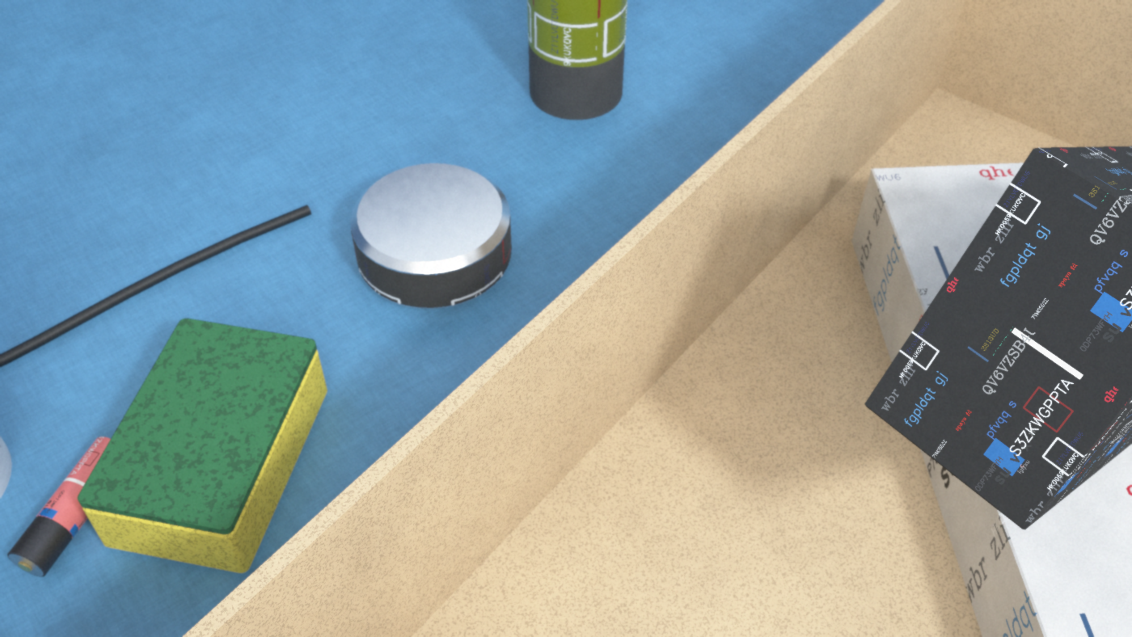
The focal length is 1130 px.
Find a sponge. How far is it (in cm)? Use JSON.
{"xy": [207, 445], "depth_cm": 49.3}
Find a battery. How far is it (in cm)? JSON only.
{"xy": [57, 519], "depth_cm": 49.3}
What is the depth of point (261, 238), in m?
0.64
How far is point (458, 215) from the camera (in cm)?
59.8
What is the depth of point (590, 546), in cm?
50.2
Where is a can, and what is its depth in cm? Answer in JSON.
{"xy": [432, 235], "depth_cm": 58.7}
